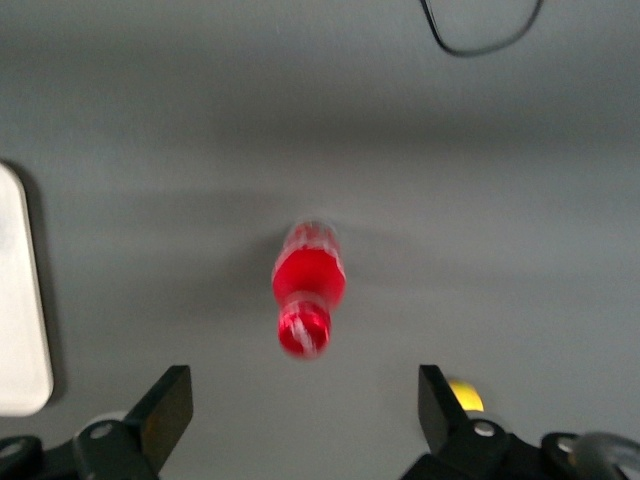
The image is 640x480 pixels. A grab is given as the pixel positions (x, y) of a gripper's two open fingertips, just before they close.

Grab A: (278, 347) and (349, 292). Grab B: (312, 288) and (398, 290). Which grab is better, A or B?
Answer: A

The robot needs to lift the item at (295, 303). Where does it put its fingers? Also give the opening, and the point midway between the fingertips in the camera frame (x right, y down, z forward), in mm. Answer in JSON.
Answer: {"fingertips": [[263, 294], [349, 298]], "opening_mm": 49, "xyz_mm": [-10, 32, 222]}

